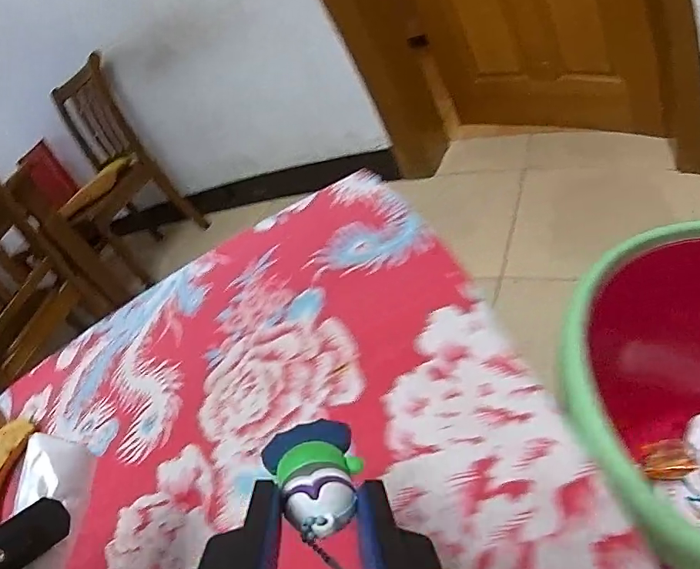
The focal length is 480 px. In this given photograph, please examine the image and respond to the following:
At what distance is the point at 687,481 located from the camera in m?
0.31

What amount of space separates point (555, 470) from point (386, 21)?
1458mm

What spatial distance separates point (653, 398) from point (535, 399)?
0.799 ft

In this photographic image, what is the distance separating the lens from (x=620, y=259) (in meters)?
0.27

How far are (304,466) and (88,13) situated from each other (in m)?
2.00

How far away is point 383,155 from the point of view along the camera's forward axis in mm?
1552

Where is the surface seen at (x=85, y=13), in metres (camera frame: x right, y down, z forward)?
(-0.982, -1.133, 1.429)

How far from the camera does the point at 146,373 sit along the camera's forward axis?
1.170ft

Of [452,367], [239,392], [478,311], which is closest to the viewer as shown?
[452,367]

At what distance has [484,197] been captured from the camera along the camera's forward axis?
134.0 cm

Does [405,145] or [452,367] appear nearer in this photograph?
[452,367]

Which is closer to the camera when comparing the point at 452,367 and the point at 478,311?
the point at 452,367

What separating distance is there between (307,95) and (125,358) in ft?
4.27

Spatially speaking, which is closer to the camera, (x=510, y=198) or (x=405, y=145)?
(x=510, y=198)

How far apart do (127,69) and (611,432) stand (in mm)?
1954

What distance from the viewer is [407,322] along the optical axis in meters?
0.28

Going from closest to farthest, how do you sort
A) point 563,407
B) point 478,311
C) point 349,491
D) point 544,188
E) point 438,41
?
point 349,491, point 563,407, point 478,311, point 544,188, point 438,41

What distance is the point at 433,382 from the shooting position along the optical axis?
0.24m

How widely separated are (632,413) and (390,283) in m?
0.26

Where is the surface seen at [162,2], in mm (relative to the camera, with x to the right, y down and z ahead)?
(-605, -1015, 1342)

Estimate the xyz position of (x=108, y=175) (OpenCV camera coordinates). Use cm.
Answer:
(-92.9, -46.6, 166.2)

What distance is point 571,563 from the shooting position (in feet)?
0.48

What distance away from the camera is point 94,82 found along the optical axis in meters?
1.54
